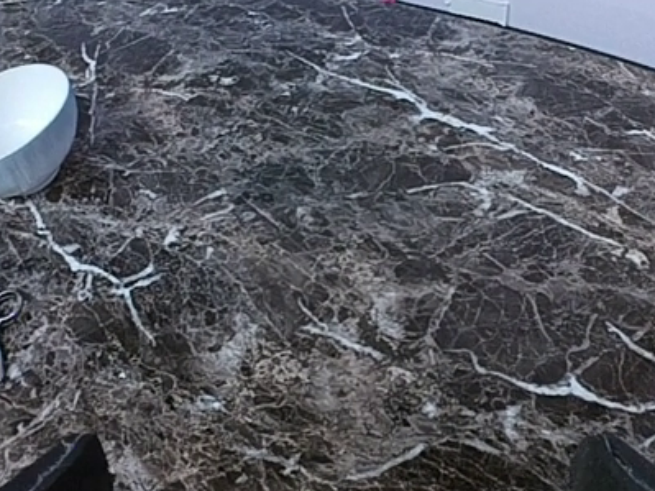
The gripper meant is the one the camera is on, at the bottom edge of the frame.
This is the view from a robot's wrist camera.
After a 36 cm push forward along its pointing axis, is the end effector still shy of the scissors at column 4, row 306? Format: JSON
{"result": false}
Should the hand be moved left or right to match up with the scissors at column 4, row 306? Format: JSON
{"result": "left"}
